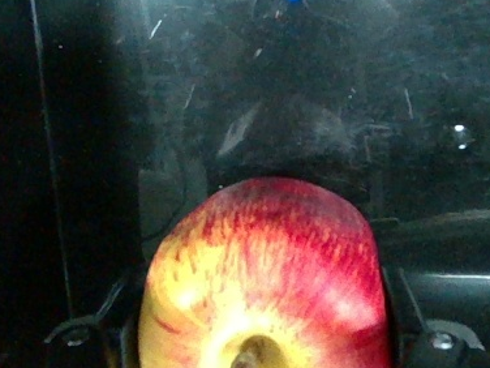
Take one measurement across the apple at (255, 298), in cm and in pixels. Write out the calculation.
Physical size ≈ 6.1 cm
Edge pixels: (142, 298), (385, 298)
Size in the image = 385 − 142 = 243 px
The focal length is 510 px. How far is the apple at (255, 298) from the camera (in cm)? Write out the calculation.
Depth = focal length × physical size / size in the image = 510 × 6.1 / 243 = 12.8 cm
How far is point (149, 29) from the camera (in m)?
0.175
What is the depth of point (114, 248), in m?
0.198
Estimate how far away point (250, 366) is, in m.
0.120
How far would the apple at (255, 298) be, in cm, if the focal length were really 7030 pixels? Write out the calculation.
Depth = focal length × physical size / size in the image = 7030 × 6.1 / 243 = 176.5 cm
